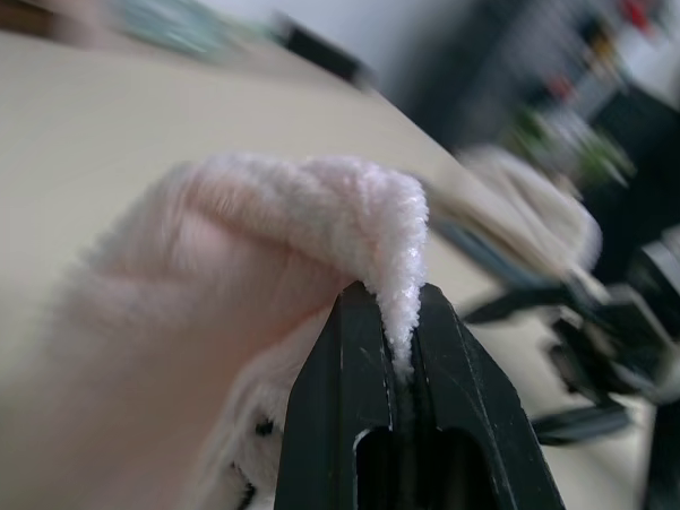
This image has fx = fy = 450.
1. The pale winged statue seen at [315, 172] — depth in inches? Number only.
Not in the image
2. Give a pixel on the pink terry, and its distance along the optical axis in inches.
[264, 274], 4.0 inches
